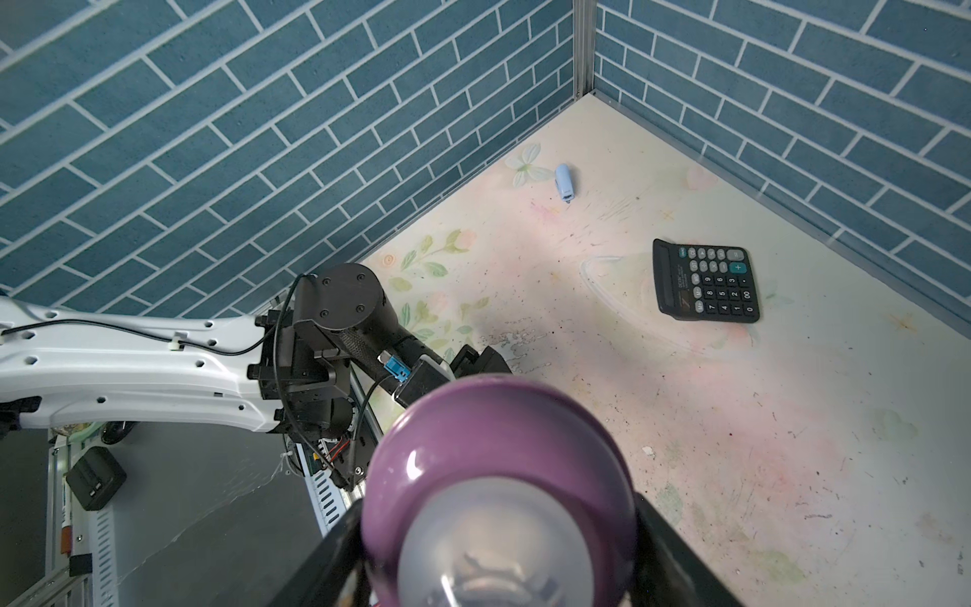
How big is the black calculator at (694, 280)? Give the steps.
Real size ≈ 14.7 cm
Endpoints: (654, 278), (754, 283)
Size in pixels = √((754 − 654)² + (283 − 278)²) = 100 px
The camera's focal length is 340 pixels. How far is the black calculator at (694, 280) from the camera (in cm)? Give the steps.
Depth = focal length × real size / size in pixels = 340 × 14.7 / 100 = 50.0 cm
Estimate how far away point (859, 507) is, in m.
0.40
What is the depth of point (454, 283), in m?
0.62
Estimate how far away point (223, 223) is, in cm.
54.6
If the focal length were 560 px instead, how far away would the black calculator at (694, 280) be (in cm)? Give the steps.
Depth = focal length × real size / size in pixels = 560 × 14.7 / 100 = 82.3 cm
